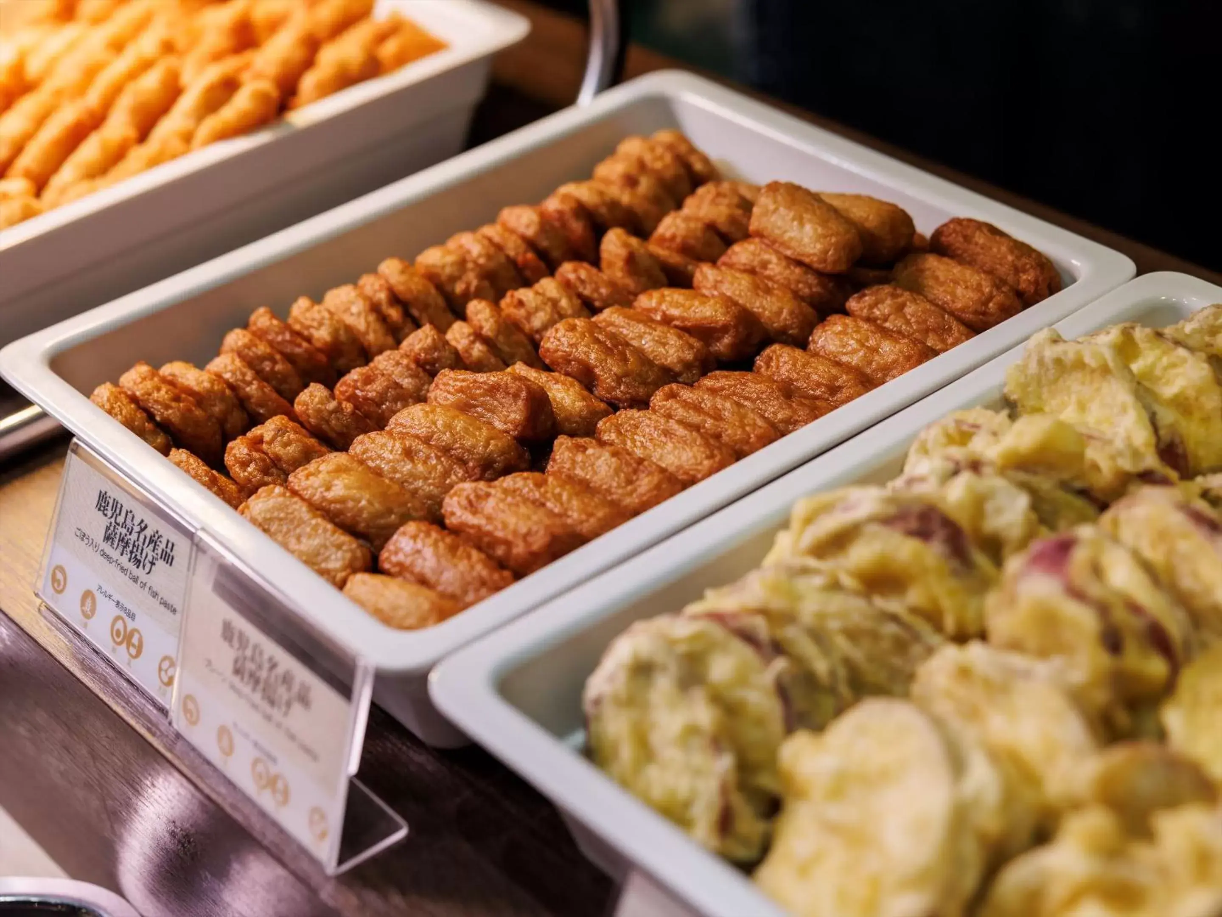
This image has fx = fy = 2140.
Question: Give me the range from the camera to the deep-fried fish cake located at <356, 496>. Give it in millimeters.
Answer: The deep-fried fish cake located at <356, 496> sits about 886 millimetres away.

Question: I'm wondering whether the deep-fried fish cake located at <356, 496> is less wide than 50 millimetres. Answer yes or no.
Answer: Yes.

